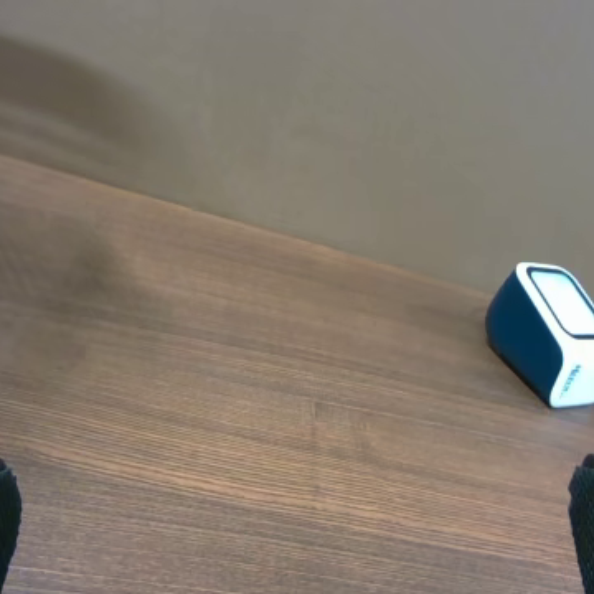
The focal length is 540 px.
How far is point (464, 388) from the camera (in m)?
0.470
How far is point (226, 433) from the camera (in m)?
0.341
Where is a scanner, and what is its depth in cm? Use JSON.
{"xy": [556, 334], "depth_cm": 47.1}
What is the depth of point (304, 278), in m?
0.557
